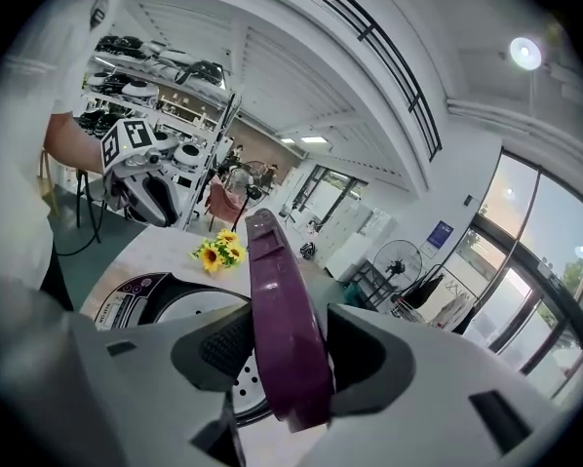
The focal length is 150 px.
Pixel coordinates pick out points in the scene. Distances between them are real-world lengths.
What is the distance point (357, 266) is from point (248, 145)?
5.81 metres

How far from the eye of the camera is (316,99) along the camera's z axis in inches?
82.57

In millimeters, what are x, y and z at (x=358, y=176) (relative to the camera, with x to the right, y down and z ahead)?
(1934, -1647, 3920)

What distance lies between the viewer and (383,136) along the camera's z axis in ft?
5.22

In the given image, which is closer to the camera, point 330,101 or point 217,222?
point 330,101

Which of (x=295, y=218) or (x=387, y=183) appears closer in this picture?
(x=387, y=183)

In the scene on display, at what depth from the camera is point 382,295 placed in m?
2.45

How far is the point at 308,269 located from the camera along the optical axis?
3023mm

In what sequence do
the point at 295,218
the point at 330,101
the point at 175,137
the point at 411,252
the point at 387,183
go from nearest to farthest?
the point at 175,137, the point at 330,101, the point at 411,252, the point at 387,183, the point at 295,218

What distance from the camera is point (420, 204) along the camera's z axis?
7.686ft

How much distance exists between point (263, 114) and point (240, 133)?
1.29 meters

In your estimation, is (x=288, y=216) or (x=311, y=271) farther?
(x=288, y=216)

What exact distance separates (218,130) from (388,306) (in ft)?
11.75

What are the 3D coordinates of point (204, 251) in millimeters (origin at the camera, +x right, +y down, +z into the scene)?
(-313, 63, 483)

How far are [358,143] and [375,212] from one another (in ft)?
5.17

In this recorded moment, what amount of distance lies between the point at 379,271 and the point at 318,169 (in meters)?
4.67

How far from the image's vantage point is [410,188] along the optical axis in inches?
92.44

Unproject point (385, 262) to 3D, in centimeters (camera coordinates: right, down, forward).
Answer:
(187.6, 58.1, 261.9)

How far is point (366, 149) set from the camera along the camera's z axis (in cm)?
283.8

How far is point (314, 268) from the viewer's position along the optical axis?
125.38 inches

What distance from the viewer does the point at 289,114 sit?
3344mm

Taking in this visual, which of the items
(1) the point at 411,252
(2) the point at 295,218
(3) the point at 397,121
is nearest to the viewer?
(3) the point at 397,121

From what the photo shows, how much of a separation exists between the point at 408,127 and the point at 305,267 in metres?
2.99
